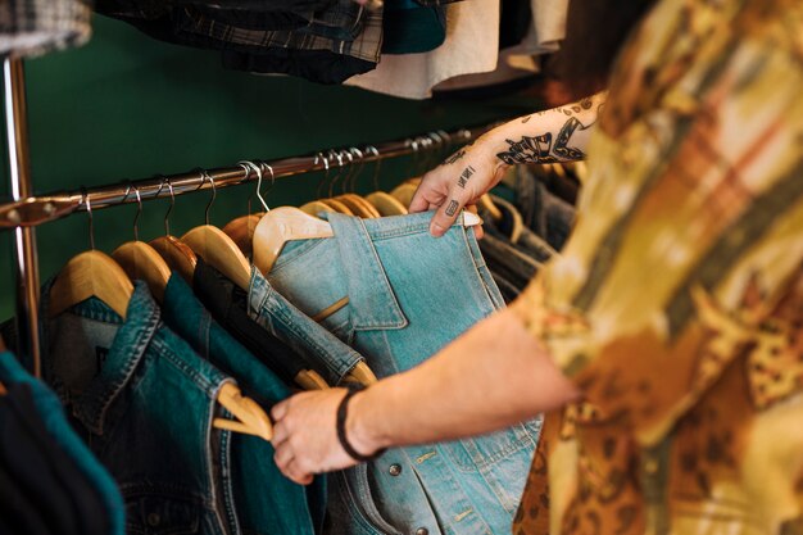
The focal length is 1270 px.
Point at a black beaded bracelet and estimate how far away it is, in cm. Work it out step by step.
Location: (343, 426)
Edge pixels: (346, 385), (358, 461)
Apparent span = √((358 - 346)² + (461 - 385)²) = 77 px
Physical span ≈ 6.5 cm
Distance from the camera = focal length × physical span / apparent span = 1270 × 6.5 / 77 = 107.2 cm
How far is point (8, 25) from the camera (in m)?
0.92
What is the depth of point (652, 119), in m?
0.91
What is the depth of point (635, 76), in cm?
92.5
